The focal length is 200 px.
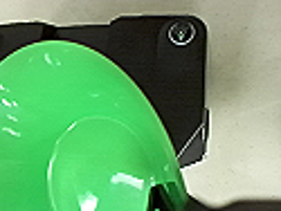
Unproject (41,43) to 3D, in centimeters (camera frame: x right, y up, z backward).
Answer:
(-7.6, 4.7, -15.3)

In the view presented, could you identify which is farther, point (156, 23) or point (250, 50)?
point (250, 50)

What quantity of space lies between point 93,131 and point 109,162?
3.0 cm

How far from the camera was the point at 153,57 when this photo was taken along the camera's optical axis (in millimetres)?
444

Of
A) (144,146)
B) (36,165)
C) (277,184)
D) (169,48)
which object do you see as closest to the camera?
(144,146)

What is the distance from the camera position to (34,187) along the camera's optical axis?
17.9cm

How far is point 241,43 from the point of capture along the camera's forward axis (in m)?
0.690

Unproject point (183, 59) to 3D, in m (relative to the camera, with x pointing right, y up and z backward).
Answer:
(0.089, 0.097, -0.430)

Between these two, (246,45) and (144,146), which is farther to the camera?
(246,45)

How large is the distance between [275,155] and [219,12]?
0.508m

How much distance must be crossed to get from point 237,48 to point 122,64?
1.460ft

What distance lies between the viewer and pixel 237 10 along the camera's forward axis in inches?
27.87

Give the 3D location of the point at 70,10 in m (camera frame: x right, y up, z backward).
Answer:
(-0.292, 0.401, -0.842)

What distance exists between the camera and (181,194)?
108 mm

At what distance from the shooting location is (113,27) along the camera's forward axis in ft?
1.572

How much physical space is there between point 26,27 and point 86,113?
0.508 m

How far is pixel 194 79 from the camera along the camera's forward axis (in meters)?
0.418

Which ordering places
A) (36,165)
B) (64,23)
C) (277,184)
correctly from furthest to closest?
(64,23)
(277,184)
(36,165)

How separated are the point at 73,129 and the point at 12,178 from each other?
0.068m

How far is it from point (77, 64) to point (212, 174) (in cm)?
63.3

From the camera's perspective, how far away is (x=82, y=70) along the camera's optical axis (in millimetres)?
152

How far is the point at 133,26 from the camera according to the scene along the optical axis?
47.0 cm
